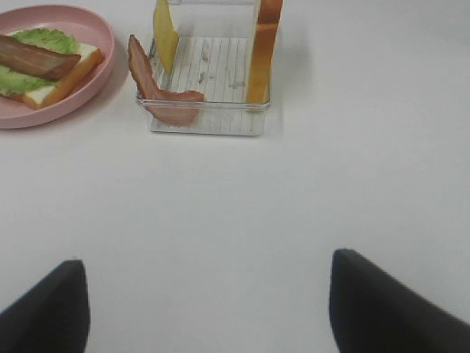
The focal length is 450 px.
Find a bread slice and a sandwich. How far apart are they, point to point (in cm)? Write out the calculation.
Bread slice: at (45, 95), depth ≈ 49.0 cm
Sandwich: at (33, 66), depth ≈ 51.2 cm
Difference across the image ≈ 4.1 cm
Depth difference = 51.2 − 49.0 = 2.2 cm
Distance = √(difference across the image² + depth difference²) = √(4.1² + 2.2²) = 4.7 cm
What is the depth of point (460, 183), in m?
0.423
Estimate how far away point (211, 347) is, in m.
0.338
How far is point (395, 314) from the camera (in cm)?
8.6
